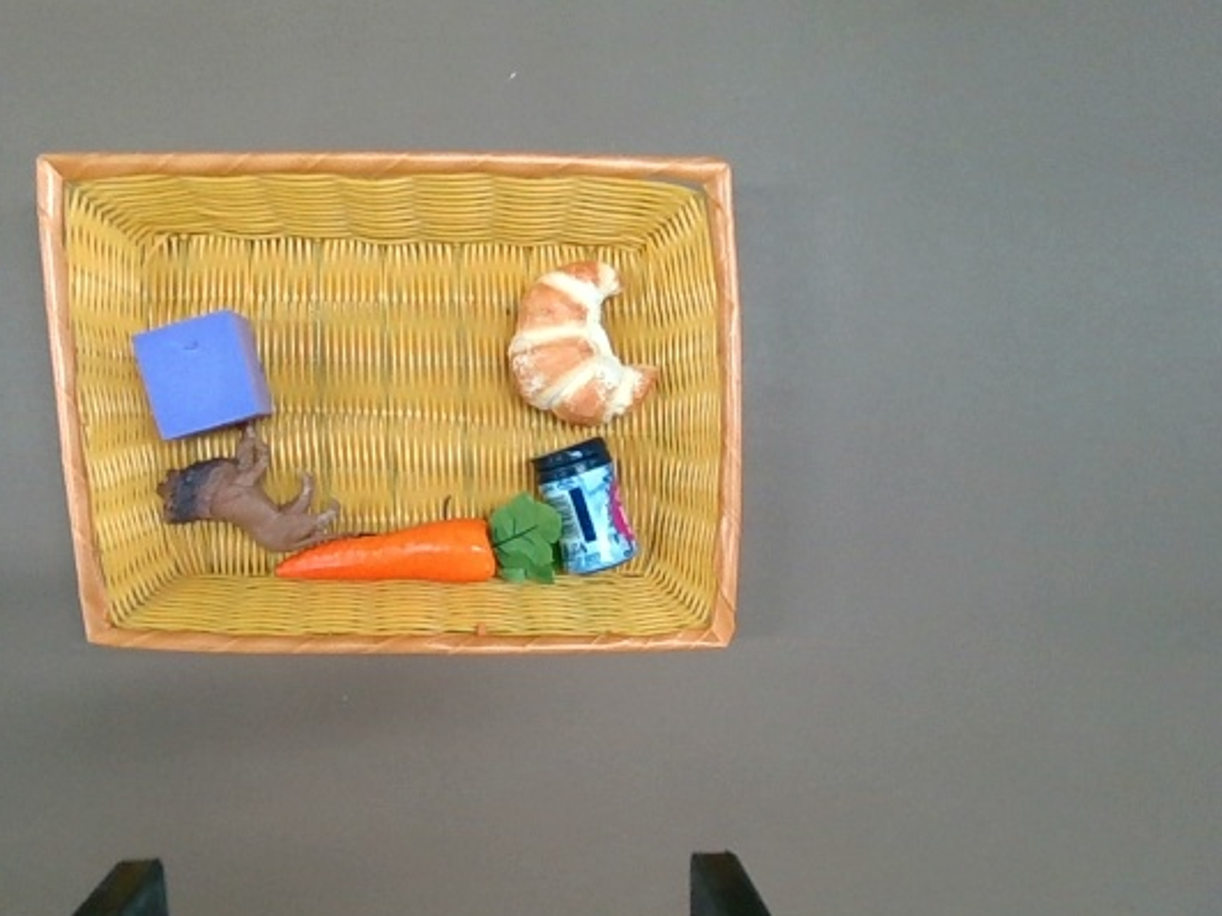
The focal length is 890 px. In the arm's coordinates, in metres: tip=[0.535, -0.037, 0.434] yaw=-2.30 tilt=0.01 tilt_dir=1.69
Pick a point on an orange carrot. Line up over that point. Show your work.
Orange carrot: pixel (447, 551)
Spot straight below the gripper: (474, 560)
Offset right in the picture ≈ -0.016 m
Offset up in the picture ≈ 0.006 m
Picture right, in the arm's axes = (cos(yaw), sin(yaw)) = (cos(-2.30), sin(-2.30)) = (-0.666, -0.746)
Picture up, in the arm's axes = (-sin(yaw), cos(yaw)) = (0.746, -0.666)
Move = offset right · picture right + offset up · picture up = -0.016 · (-0.666, -0.746) + 0.006 · (0.746, -0.666) = (0.015, 0.008) m
Goal = tip + move = (0.535, -0.037) + (0.015, 0.008) = (0.550, -0.029) m
Length of the move = √(0.015² + 0.008²) = 0.017 m
Lined up before the move (within 0.02 m)? 0.017 < 0.02, so yes
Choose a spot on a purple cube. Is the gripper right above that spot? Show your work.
Purple cube: pixel (201, 369)
Spot straight below the gripper: (474, 560)
Offset right in the picture ≈ -0.152 m
Offset up in the picture ≈ 0.116 m
Picture right, in the arm's axes = (cos(yaw), sin(yaw)) = (cos(-2.30), sin(-2.30)) = (-0.666, -0.746)
Picture up, in the arm's axes = (-sin(yaw), cos(yaw)) = (0.746, -0.666)
Move = offset right · picture right + offset up · picture up = -0.152 · (-0.666, -0.746) + 0.116 · (0.746, -0.666) = (0.188, 0.036) m
Goal = tip + move = (0.535, -0.037) + (0.188, 0.036) = (0.723, -0.001) m
Length of the move = √(0.188² + 0.036²) = 0.191 m
Lined up (within 0.02 m)? 0.191 ≥ 0.02, so no
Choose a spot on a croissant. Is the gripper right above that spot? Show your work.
Croissant: pixel (569, 373)
Spot straight below the gripper: (474, 560)
Offset right in the picture ≈ 0.059 m
Offset up in the picture ≈ 0.113 m
Picture right, in the arm's axes = (cos(yaw), sin(yaw)) = (cos(-2.30), sin(-2.30)) = (-0.666, -0.746)
Picture up, in the arm's axes = (-sin(yaw), cos(yaw)) = (0.746, -0.666)
Move = offset right · picture right + offset up · picture up = 0.059 · (-0.666, -0.746) + 0.113 · (0.746, -0.666) = (0.045, -0.119) m
Goal = tip + move = (0.535, -0.037) + (0.045, -0.119) = (0.580, -0.156) m
Length of the move = √(0.045² + (-0.119)²) = 0.127 m
Lined up (within 0.02 m)? 0.127 ≥ 0.02, so no
